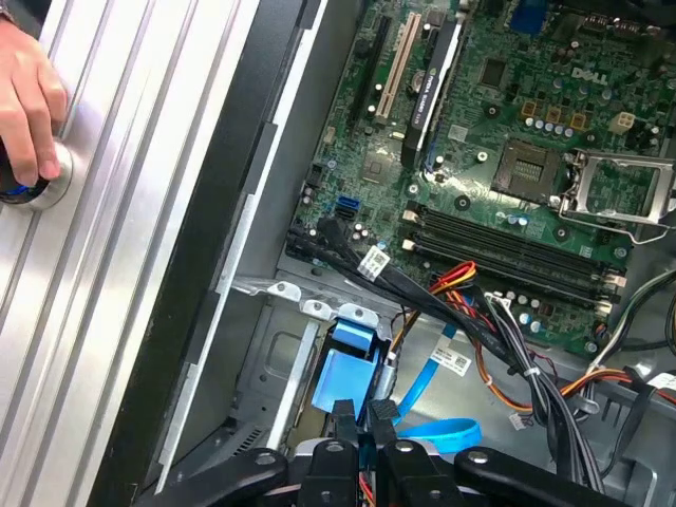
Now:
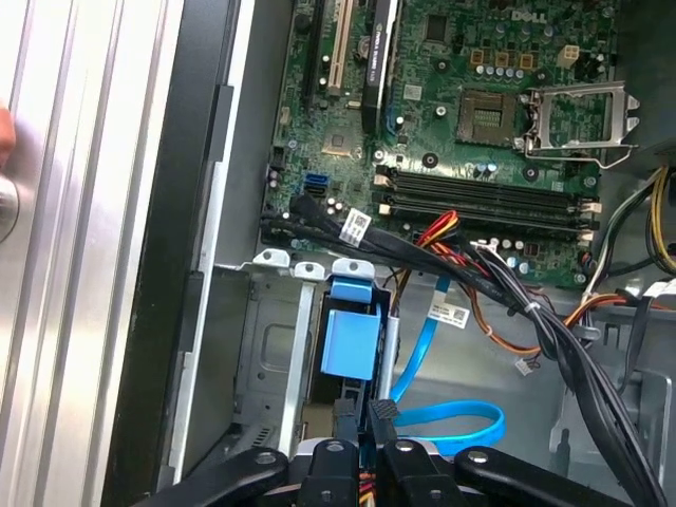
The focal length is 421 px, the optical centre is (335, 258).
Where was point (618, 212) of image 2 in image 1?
[643, 289]
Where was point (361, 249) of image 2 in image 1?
[376, 284]
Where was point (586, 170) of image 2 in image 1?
[619, 240]
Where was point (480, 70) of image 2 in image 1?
[529, 122]
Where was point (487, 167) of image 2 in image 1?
[518, 220]
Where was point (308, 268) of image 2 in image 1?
[317, 307]
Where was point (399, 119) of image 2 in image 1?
[439, 158]
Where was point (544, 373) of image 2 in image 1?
[536, 432]
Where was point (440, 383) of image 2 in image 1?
[432, 420]
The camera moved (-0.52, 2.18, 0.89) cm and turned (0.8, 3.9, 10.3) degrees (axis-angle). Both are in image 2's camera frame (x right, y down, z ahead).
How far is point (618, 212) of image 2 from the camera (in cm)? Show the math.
Same point in image 1: (643, 289)
Lens distortion: small
Corrected for the turn = (643, 289) rotated by (-0.8, -3.9, -10.3) degrees = (602, 243)
Disparity in y = 243 - 212 = 31 px
Pixels from centre = 243 - 258 = -15 px
Depth = (focal length * move down - pixels from centre * move ahead) / disparity = (421 * 2.18 - (-15) * 0.89) / 31 = (917.78 - (-13.35)) / 31 = 931.13 / 31 = 30.0 cm
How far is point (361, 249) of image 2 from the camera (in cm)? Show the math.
Same point in image 1: (376, 284)
Lens distortion: small
Corrected for the turn = (376, 284) rotated by (-0.8, -3.9, -10.3) degrees = (352, 285)
Disparity in y = 285 - 249 = 36 px
Pixels from centre = 285 - 258 = 27 px
Depth = (focal length * move down - pixels from centre * move ahead) / disparity = (421 * 2.18 - 27 * 0.89) / 36 = (917.78 - 24.03) / 36 = 893.75 / 36 = 24.8 cm
